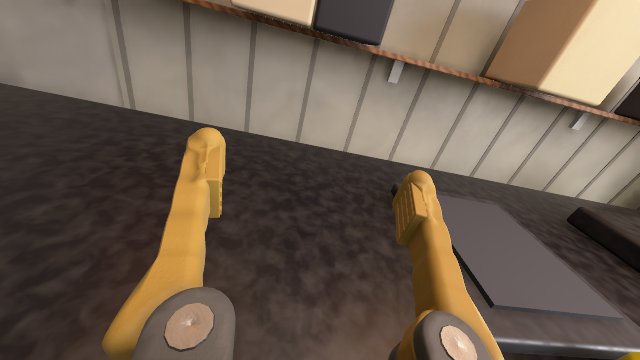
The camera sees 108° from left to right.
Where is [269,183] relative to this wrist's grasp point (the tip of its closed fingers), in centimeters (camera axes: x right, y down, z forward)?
(-18.1, 1.8, 70.6)

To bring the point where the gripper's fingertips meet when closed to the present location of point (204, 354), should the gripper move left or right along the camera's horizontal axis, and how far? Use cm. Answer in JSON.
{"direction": "left", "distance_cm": 2.1}

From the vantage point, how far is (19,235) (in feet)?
1.562

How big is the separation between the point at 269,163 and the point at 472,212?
80.9 cm

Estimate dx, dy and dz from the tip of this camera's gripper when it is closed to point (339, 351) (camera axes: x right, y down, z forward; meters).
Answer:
(0.038, 0.323, 0.295)

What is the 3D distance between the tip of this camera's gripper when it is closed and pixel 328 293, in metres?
0.470

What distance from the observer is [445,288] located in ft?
0.250

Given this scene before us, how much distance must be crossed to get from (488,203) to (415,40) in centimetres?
98.5

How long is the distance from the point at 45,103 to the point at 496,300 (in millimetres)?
1700

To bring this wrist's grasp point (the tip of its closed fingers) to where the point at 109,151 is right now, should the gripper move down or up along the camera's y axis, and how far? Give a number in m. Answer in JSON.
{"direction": "up", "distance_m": 0.091}

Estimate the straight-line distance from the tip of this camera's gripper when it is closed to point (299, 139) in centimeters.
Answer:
152.1

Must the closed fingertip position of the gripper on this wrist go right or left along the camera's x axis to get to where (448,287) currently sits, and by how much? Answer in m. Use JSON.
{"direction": "right", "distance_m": 0.044}

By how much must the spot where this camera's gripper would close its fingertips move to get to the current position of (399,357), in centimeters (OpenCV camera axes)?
(2.5, 5.7, -6.8)

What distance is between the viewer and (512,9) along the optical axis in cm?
128.8

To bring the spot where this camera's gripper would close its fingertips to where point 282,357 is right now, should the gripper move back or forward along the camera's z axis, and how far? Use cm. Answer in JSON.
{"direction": "forward", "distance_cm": 26.7}

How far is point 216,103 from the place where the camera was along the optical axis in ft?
4.853

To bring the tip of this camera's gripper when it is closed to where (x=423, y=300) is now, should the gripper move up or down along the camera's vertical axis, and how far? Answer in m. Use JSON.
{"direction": "down", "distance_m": 0.048}

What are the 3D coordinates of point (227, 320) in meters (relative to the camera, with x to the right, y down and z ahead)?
(-0.020, 0.031, 0.051)

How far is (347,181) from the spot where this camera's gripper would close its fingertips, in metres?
0.861

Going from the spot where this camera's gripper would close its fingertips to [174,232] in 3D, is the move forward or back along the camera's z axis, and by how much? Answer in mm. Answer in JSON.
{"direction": "back", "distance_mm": 67}
